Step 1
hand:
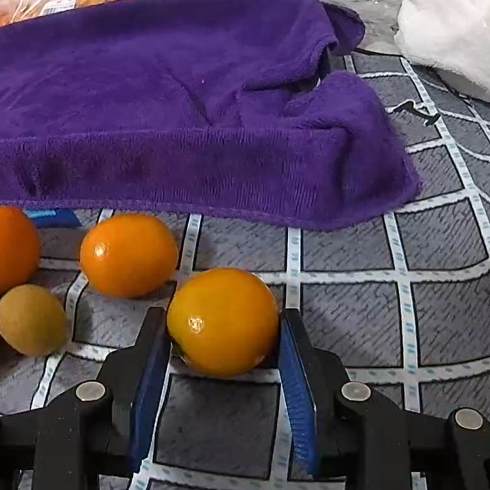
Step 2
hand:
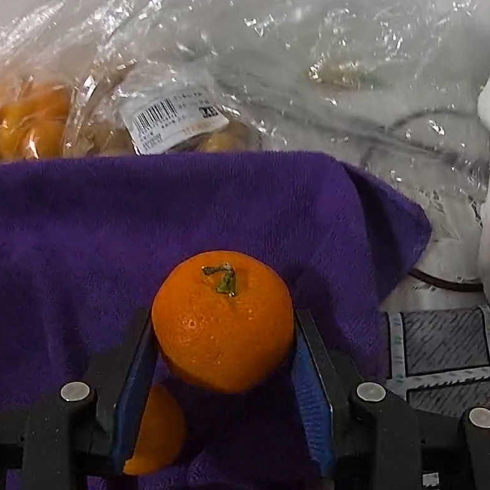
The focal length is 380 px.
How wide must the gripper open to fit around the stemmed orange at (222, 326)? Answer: 0.041 m
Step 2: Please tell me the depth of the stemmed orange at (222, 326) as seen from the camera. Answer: 0.096 m
